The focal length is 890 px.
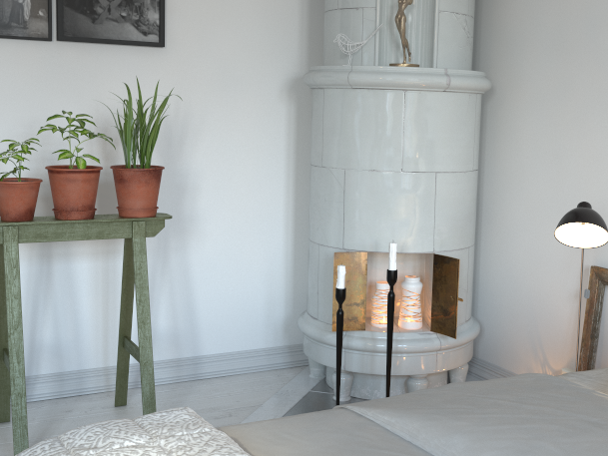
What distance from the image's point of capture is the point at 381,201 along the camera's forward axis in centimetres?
340

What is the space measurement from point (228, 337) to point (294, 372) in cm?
33

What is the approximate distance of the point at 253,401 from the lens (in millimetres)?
3597

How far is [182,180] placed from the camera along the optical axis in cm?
378

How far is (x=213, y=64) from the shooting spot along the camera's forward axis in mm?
3770

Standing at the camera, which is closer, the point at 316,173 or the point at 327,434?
the point at 327,434

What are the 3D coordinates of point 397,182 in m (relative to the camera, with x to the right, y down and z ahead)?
(0.36, -0.18, 3.38)

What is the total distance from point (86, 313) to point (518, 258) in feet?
5.87

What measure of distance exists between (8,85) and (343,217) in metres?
1.36

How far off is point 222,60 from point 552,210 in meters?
1.51

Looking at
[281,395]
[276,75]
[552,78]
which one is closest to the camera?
[552,78]

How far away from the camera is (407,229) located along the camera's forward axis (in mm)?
3402

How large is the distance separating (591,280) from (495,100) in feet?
3.10

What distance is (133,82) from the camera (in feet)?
11.9

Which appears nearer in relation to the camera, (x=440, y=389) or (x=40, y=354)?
(x=440, y=389)

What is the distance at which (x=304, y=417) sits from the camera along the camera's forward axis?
6.20 ft

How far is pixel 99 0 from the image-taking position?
3521mm

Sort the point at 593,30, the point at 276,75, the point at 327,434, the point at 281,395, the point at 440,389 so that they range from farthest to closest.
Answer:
the point at 276,75, the point at 281,395, the point at 593,30, the point at 440,389, the point at 327,434

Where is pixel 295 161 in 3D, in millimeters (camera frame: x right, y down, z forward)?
(-39, -301, 3992)

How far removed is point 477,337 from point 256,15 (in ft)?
5.64

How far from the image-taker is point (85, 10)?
351 cm

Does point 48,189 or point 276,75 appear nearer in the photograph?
point 48,189

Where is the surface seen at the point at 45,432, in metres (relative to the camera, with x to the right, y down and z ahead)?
(-0.92, 0.73, 3.26)
